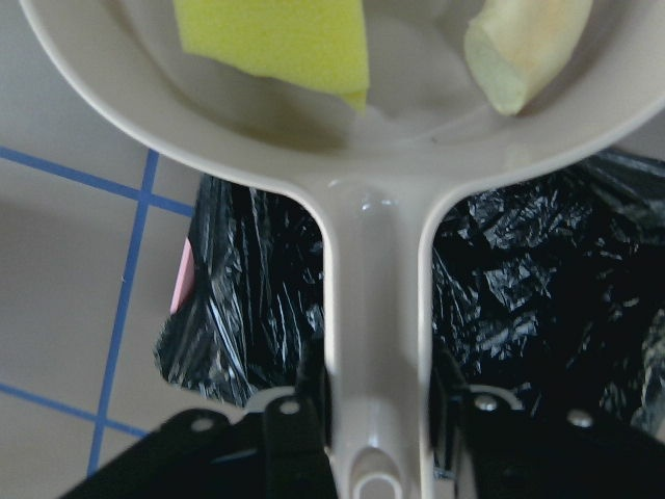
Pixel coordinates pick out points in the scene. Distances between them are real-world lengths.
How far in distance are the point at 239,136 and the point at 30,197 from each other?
335mm

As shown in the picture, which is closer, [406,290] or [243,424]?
[243,424]

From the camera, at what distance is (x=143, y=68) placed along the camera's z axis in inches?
6.92

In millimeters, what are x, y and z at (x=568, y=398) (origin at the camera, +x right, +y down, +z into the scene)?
(169, 111, 358)

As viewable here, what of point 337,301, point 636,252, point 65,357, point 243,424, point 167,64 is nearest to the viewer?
point 243,424

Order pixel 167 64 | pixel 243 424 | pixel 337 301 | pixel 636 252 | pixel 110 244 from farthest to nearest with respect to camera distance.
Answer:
pixel 110 244 > pixel 636 252 > pixel 167 64 > pixel 337 301 > pixel 243 424

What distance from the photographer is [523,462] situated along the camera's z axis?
0.082 metres

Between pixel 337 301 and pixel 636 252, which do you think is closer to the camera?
pixel 337 301

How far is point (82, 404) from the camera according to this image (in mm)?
469

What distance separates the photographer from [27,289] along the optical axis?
44.7cm

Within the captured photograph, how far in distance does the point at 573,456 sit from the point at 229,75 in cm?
16.7

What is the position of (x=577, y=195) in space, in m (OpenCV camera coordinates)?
(0.161, -0.036, 0.332)

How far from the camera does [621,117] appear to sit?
0.144 m

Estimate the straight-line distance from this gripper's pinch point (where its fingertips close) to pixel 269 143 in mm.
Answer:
92

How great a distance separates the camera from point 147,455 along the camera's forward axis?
94 millimetres

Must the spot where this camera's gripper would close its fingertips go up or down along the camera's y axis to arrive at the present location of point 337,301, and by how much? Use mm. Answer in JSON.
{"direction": "up", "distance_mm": 23}

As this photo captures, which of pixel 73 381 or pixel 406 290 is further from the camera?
pixel 73 381

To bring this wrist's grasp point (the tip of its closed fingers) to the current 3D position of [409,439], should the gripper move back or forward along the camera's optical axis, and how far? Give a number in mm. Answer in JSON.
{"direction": "back", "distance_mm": 22}

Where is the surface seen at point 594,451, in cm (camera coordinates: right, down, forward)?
(5.0, 4.0, 9.5)

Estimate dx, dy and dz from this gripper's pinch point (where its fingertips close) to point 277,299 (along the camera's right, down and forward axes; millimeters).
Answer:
(-54, -3, 173)

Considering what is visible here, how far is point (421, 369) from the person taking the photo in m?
0.137

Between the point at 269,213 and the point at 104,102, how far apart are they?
18.3 cm

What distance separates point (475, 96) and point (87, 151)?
1.143 feet

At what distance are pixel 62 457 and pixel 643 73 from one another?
569mm

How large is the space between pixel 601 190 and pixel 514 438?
0.929ft

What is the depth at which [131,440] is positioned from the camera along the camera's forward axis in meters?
0.472

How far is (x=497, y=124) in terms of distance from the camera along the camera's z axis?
0.614 feet
